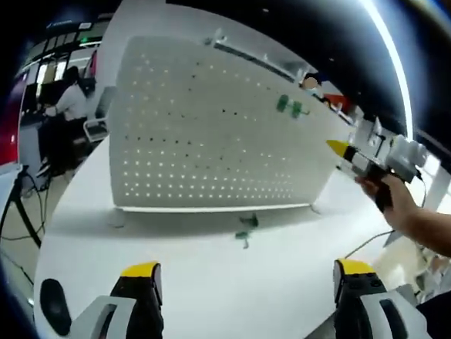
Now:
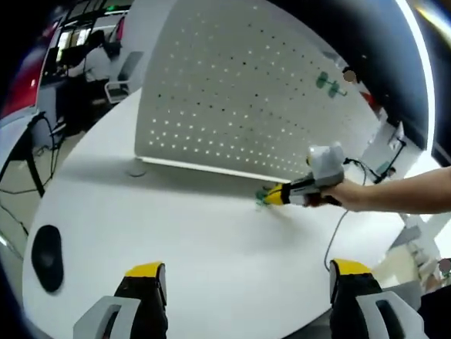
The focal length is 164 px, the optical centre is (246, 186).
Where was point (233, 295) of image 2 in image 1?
[222, 326]
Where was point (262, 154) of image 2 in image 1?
[234, 188]
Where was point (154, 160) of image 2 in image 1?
[133, 208]
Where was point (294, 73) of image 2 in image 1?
[252, 103]
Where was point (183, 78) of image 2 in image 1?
[145, 130]
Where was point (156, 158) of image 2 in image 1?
[134, 207]
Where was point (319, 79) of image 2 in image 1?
[279, 103]
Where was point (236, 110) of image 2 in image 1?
[200, 152]
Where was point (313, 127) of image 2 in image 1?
[280, 152]
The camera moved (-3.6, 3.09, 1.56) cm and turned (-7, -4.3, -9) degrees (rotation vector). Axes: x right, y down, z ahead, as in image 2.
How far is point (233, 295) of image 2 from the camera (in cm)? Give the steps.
Same point in image 1: (222, 326)
Lens distortion: too large to triangulate
Depth: about 19.9 cm
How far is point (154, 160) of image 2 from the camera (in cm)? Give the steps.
Same point in image 1: (133, 208)
Lens distortion: too large to triangulate
Depth: about 33.4 cm
